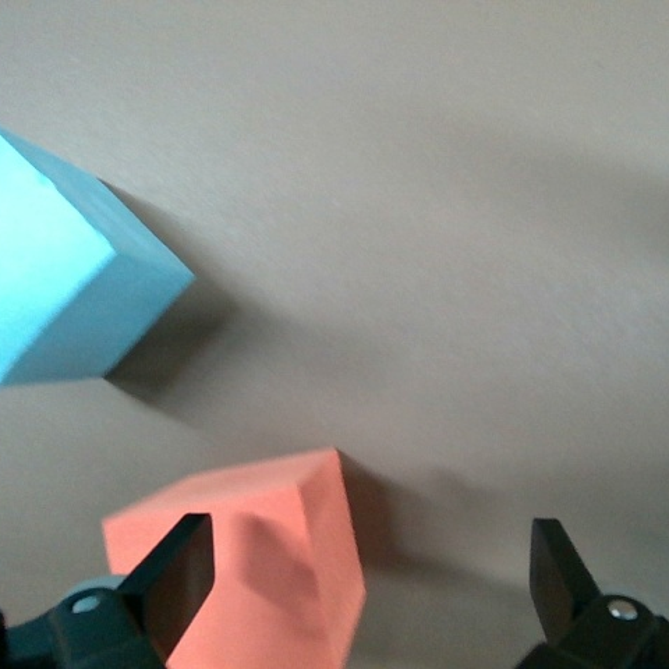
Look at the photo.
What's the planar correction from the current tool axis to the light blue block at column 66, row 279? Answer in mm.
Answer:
left 93mm and up 81mm
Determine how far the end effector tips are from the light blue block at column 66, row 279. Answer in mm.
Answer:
123mm
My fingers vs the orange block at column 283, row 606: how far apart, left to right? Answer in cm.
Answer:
left 2.5cm
